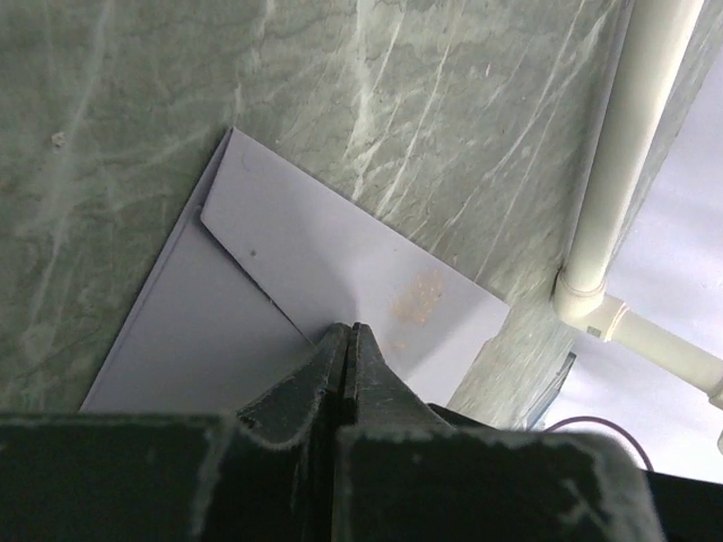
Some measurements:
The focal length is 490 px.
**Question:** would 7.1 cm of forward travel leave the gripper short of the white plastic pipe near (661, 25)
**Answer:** yes

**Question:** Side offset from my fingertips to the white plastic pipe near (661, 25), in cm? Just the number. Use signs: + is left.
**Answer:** -12.9

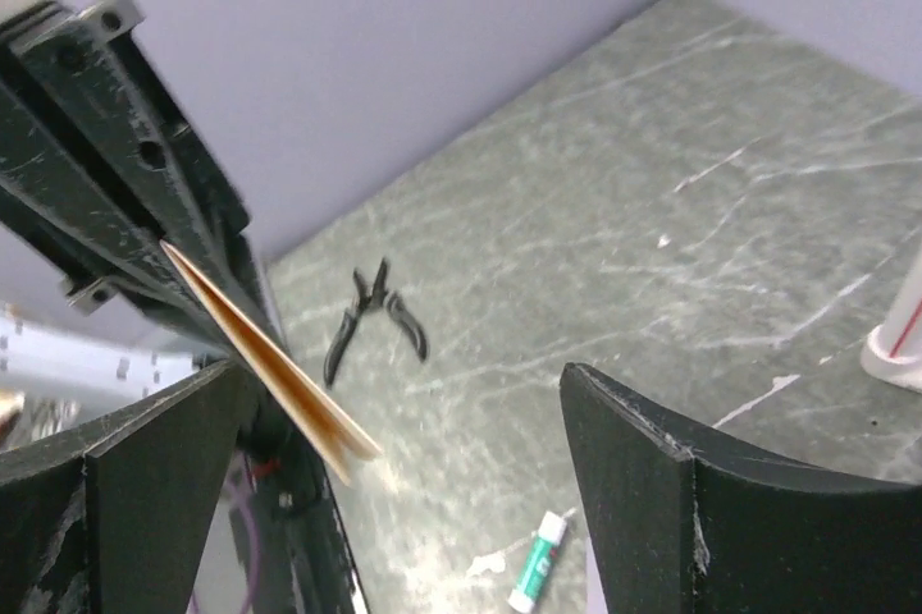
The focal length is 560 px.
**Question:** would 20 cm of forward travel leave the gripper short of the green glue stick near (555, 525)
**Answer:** no

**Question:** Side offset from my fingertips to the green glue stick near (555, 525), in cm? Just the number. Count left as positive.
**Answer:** -11.6

